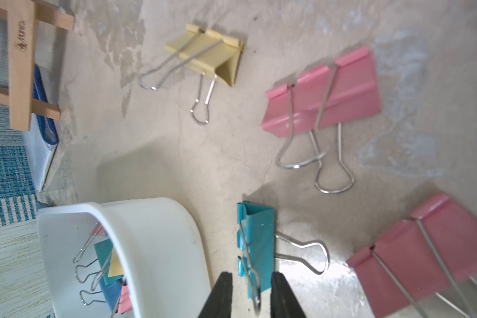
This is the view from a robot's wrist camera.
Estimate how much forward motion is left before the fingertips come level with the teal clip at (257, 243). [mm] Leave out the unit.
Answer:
25
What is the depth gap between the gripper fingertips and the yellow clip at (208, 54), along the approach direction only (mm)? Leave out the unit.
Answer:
76
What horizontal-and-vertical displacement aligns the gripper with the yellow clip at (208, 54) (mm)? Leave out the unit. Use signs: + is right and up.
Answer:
(-27, 95)
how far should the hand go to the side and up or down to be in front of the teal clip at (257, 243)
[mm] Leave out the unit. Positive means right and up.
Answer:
(4, 1)
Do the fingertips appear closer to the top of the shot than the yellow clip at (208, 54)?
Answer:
no
